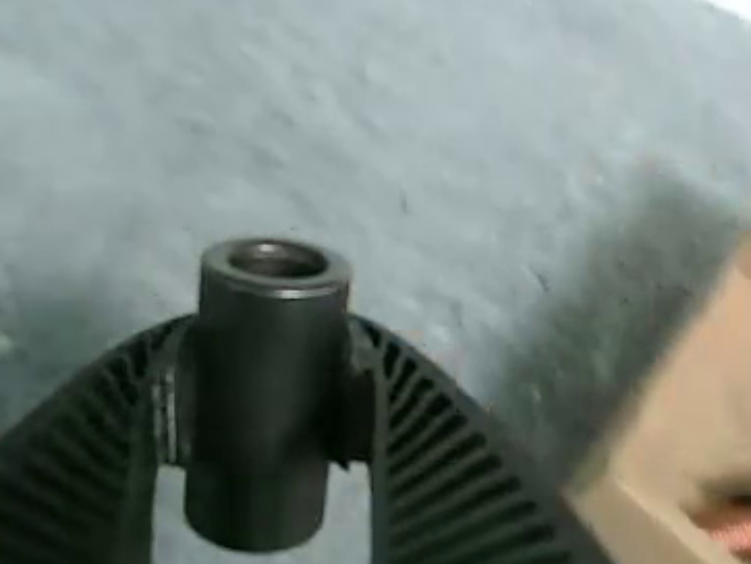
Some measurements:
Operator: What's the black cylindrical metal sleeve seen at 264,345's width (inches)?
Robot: 0.7 in
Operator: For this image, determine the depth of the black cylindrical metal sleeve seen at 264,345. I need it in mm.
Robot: 110 mm
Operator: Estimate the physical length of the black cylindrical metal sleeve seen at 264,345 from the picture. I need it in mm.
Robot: 39 mm
